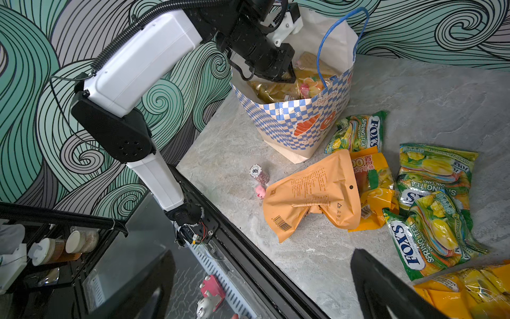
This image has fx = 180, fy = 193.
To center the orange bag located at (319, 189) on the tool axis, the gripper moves 140 mm right and 170 mm down.
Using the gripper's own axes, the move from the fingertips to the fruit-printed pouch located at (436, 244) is 340 mm right, 211 mm down and 174 mm forward.
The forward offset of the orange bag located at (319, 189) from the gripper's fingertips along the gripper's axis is 285 mm.
